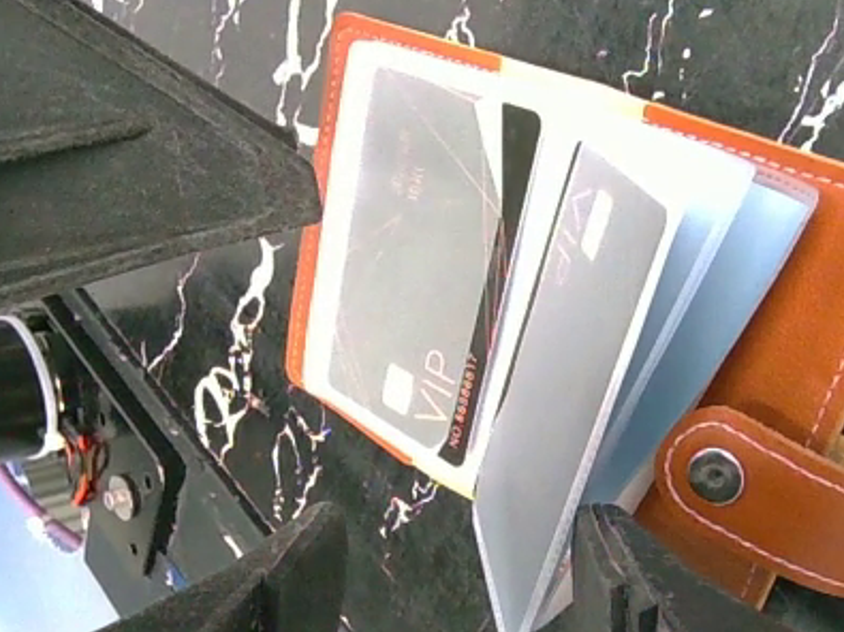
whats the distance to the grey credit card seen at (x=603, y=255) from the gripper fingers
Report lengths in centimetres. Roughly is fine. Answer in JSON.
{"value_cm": 5}
